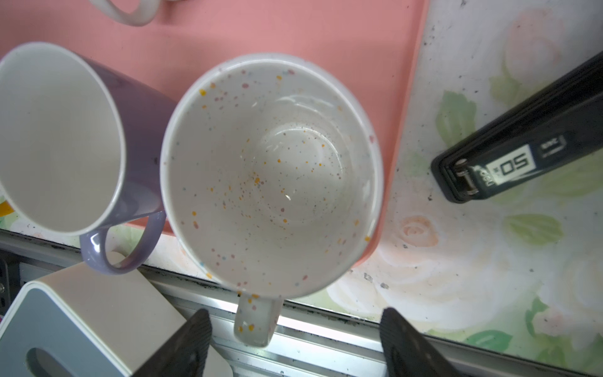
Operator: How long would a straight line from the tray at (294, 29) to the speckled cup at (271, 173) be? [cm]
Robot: About 10.3cm, straight-line.
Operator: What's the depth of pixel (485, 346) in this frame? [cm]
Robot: It's 17.9cm away.
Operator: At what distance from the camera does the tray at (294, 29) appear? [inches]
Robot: Approximately 6.3in.
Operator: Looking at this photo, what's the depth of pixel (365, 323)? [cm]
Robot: That's 18.7cm.
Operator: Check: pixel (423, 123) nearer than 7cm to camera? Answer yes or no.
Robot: No.
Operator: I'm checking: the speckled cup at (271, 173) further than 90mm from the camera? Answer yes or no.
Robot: Yes.
